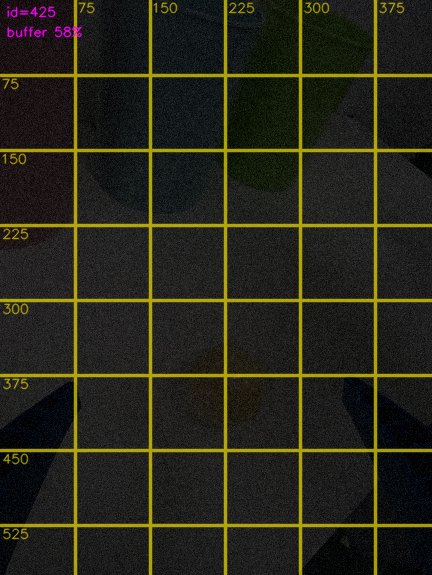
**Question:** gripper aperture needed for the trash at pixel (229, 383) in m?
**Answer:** 0.066 meters

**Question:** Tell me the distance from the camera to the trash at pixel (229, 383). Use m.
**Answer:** 0.278 meters

